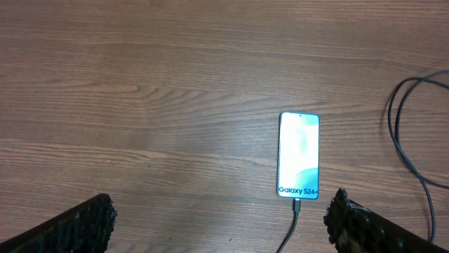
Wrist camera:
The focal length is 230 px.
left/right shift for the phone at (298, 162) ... right by 5.3 inches
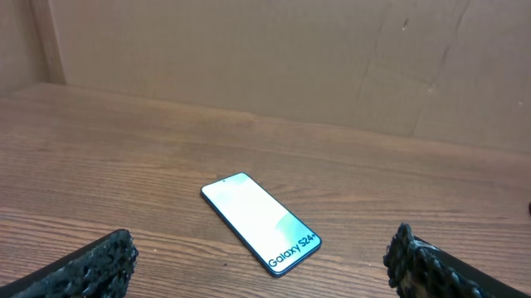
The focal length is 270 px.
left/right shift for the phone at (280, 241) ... right by 0.7 inches
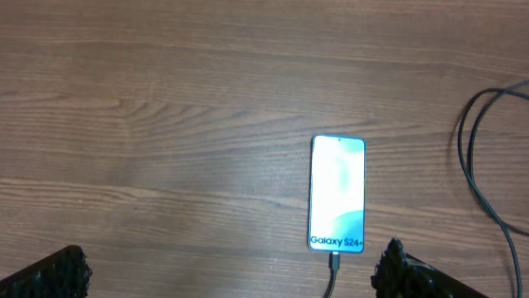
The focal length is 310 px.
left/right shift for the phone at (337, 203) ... right by 5.3 inches
